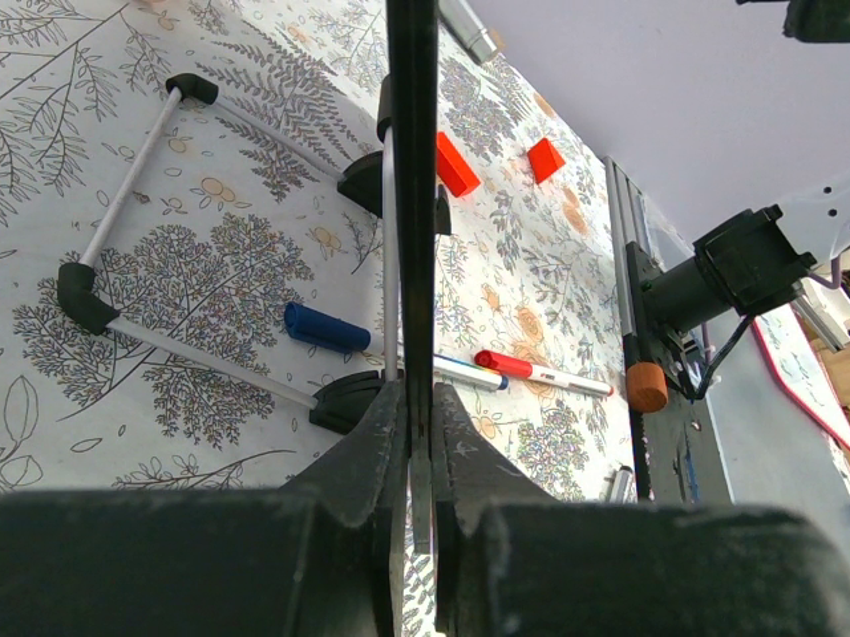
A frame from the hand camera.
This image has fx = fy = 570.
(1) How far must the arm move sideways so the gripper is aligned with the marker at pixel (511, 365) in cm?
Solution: 5.3 cm right
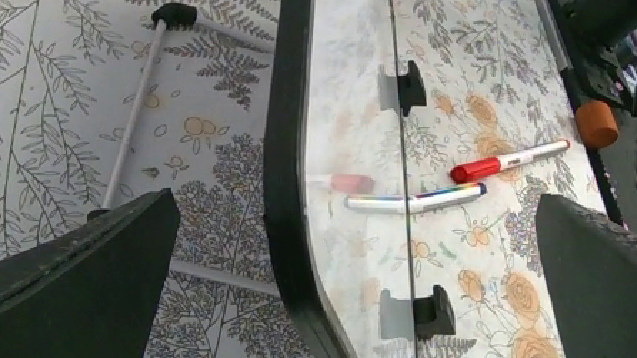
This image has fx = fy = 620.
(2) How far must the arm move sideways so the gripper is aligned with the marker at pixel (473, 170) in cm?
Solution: 7.4 cm right
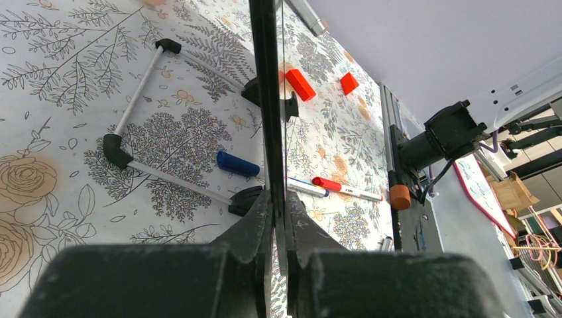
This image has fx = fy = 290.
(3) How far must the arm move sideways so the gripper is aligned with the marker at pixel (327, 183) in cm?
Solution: 5.5 cm right
